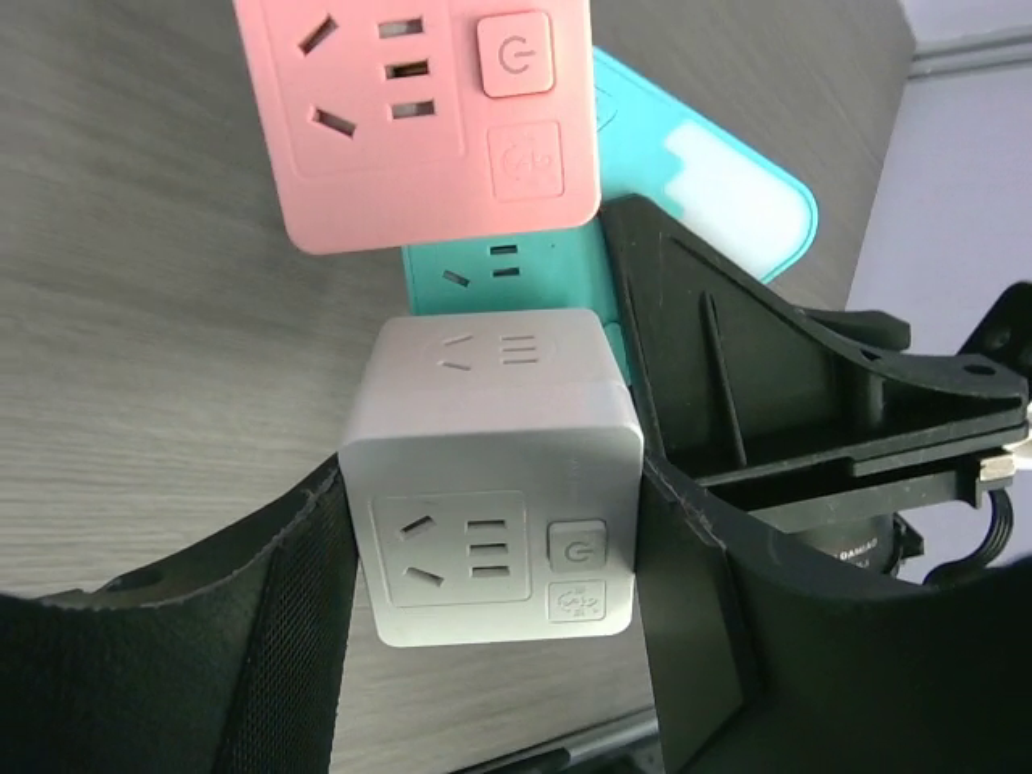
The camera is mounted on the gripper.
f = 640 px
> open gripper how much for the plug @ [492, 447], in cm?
About 5.8cm.
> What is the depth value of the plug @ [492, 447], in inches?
About 4.8in from the camera.
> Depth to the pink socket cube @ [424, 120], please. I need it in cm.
Close to 11.7cm.
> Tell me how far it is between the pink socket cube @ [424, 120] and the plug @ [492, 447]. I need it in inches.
roughly 2.5in
